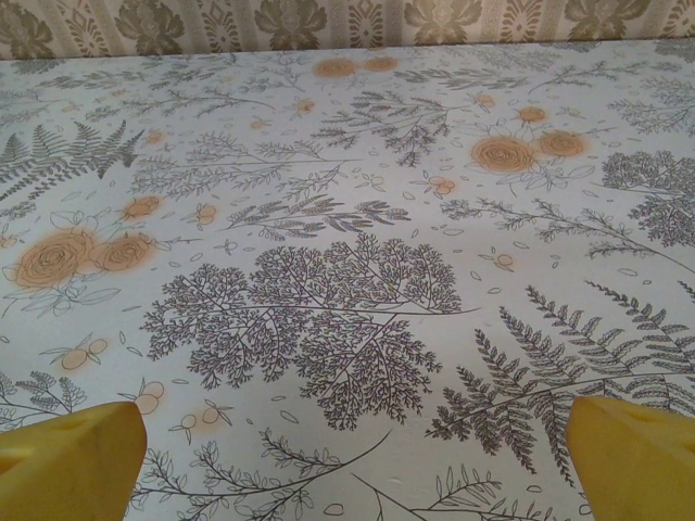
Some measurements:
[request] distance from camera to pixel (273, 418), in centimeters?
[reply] 17.3 cm
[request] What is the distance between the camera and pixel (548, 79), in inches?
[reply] 13.4 in
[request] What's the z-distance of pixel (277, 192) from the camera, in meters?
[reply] 0.268 m
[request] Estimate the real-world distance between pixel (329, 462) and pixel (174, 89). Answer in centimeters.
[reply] 34.3 cm
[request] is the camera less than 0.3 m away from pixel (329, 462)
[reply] yes
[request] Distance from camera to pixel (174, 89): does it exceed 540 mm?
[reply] no
